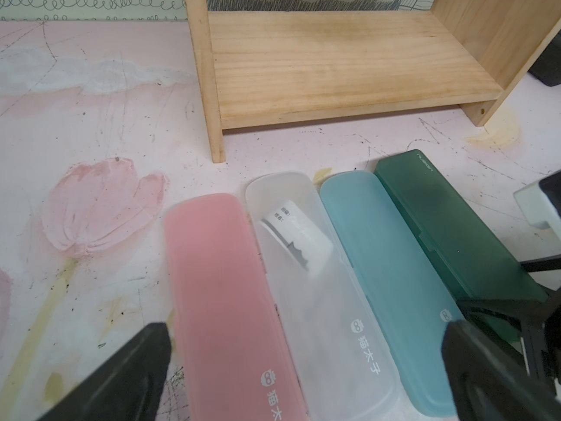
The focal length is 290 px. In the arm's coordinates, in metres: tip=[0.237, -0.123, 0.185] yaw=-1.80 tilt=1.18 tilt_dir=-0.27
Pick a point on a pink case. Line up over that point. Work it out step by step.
Pink case: at (241, 379)
Going straight down, the gripper lands at: (283, 392)
Error right in the image ≈ -0.030 m
Error up in the image ≈ 0.007 m
Image right, in the arm's axes = (cos(yaw), sin(yaw)) = (cos(-1.80), sin(-1.80)) = (-0.227, -0.974)
Image up, in the arm's axes = (-sin(yaw), cos(yaw)) = (0.974, -0.227)
Move = error right × image right + error up × image up = -0.030 × (-0.227, -0.974) + 0.007 × (0.974, -0.227) = (0.014, 0.028) m
Goal = tip + move = (0.237, -0.123) + (0.014, 0.028) = (0.251, -0.095) m
Length of the move = √(0.014² + 0.028²) = 0.031 m
Lined up before the move (within 0.02 m)? 0.031 ≥ 0.02, so no
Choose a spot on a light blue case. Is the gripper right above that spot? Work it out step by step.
Light blue case: at (408, 296)
Going straight down, the gripper lands at: (283, 392)
Error right in the image ≈ 0.110 m
Error up in the image ≈ 0.067 m
Image right, in the arm's axes = (cos(yaw), sin(yaw)) = (cos(-1.80), sin(-1.80)) = (-0.227, -0.974)
Image up, in the arm's axes = (-sin(yaw), cos(yaw)) = (0.974, -0.227)
Move = error right × image right + error up × image up = 0.110 × (-0.227, -0.974) + 0.067 × (0.974, -0.227) = (0.040, -0.122) m
Goal = tip + move = (0.237, -0.123) + (0.040, -0.122) = (0.277, -0.245) m
Length of the move = √(0.040² + (-0.122)²) = 0.128 m
Lined up (within 0.02 m)? 0.128 ≥ 0.02, so no
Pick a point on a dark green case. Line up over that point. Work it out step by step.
Dark green case: at (481, 272)
Going straight down, the gripper lands at: (283, 392)
Error right in the image ≈ 0.182 m
Error up in the image ≈ 0.088 m
Image right, in the arm's axes = (cos(yaw), sin(yaw)) = (cos(-1.80), sin(-1.80)) = (-0.227, -0.974)
Image up, in the arm's axes = (-sin(yaw), cos(yaw)) = (0.974, -0.227)
Move = error right × image right + error up × image up = 0.182 × (-0.227, -0.974) + 0.088 × (0.974, -0.227) = (0.044, -0.197) m
Goal = tip + move = (0.237, -0.123) + (0.044, -0.197) = (0.281, -0.320) m
Length of the move = √(0.044² + (-0.197)²) = 0.202 m
Lined up before the move (within 0.02 m)? 0.202 ≥ 0.02, so no
